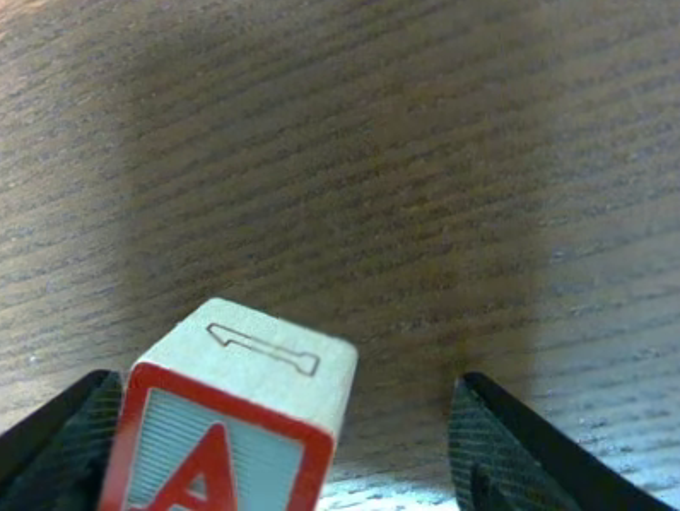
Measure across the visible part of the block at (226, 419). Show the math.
True span ≈ 2.9 cm
Endpoints: (126, 396), (333, 445)
Span in pixels = sqrt((333 - 126)^2 + (445 - 396)^2) = 213 px
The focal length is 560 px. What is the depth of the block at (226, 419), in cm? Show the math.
Distance from the camera = focal length * true span / span in pixels = 560 * 2.9 / 213 = 7.6 cm
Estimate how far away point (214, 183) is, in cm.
10.2
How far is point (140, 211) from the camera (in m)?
0.11
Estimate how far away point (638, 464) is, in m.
0.09
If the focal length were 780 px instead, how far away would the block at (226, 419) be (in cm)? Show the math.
Distance from the camera = focal length * true span / span in pixels = 780 * 2.9 / 213 = 10.6 cm
